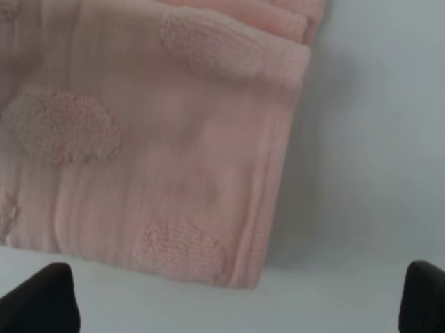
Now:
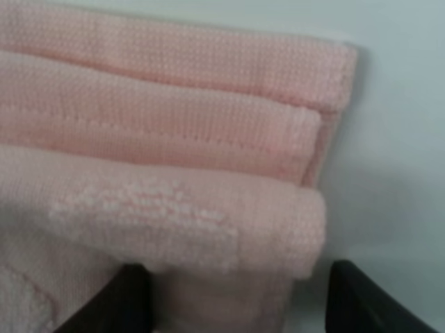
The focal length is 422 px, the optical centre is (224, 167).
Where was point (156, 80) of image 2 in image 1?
out of view
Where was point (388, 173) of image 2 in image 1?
[347, 68]
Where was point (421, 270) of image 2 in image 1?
[366, 140]
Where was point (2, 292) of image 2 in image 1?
[99, 126]
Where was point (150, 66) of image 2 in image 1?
out of view
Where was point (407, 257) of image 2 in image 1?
[357, 129]
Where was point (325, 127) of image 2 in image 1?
[311, 28]
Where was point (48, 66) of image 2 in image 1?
out of view
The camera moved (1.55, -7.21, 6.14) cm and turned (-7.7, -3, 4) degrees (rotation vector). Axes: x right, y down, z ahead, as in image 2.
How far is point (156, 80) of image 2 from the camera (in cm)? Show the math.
Match in image 1: out of view, so can't triangulate
Depth by eye ≈ 9.6 cm
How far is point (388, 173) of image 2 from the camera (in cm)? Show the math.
Match in image 1: (347, 68)
Lens distortion: small
With the camera's turn undone = (347, 68) rotated by (7.7, 3, -4) degrees = (368, -6)
Disparity in y = -6 - 173 = -179 px
Pixels from centre = -6 - 167 = -173 px
Depth = (focal length * move down - pixels from centre * move ahead) / disparity = (422 * (-7.21) - (-173) * 6.14) / (-179) = (-3042.62 - (-1062.22)) / (-179) = -1980.4 / (-179) = 11.1 cm
